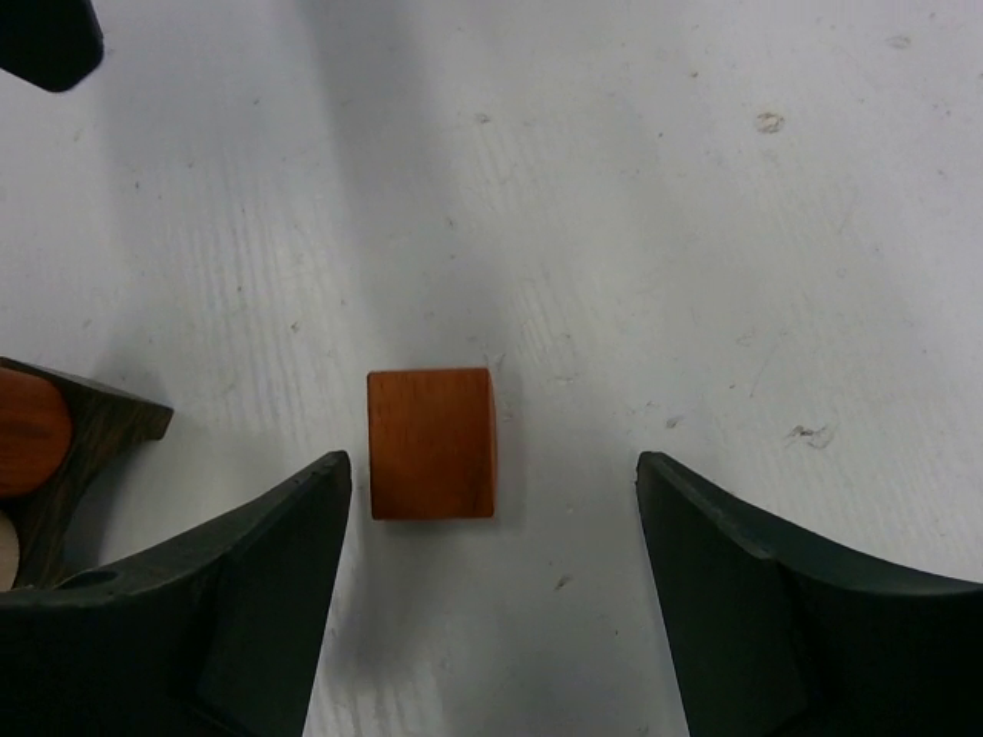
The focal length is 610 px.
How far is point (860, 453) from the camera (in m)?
0.152
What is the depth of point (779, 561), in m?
0.078
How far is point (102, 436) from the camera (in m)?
0.142
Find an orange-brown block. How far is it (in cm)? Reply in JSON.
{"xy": [432, 418], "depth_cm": 14.3}
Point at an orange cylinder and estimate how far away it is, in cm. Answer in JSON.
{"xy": [36, 421], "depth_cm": 12.8}
